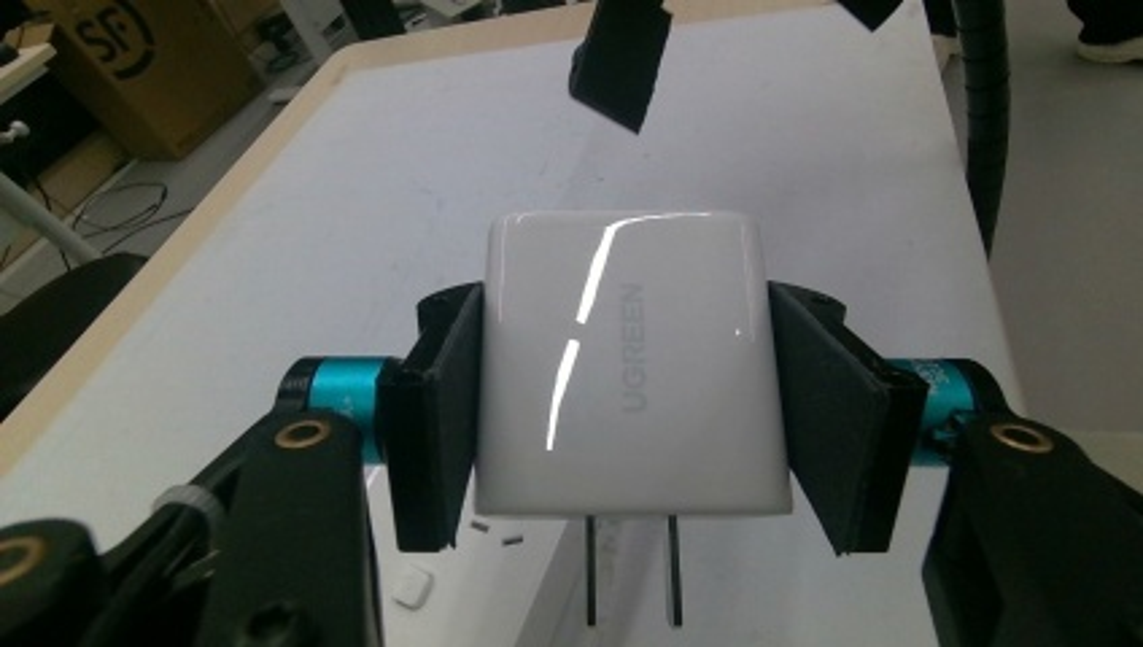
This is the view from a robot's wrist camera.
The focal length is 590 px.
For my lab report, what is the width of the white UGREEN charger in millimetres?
50mm.
